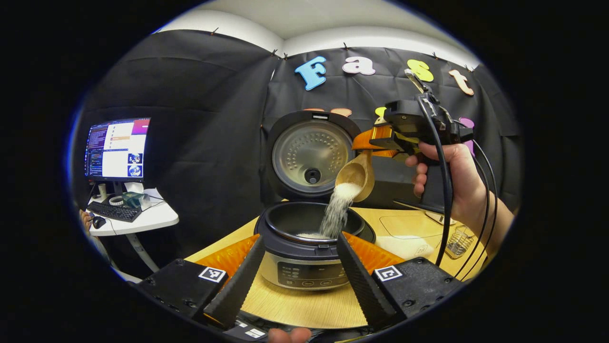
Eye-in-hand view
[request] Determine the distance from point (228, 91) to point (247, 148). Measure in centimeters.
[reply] 43.8
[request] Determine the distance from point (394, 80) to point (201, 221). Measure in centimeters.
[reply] 147.2
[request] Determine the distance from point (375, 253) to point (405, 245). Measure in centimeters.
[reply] 33.1
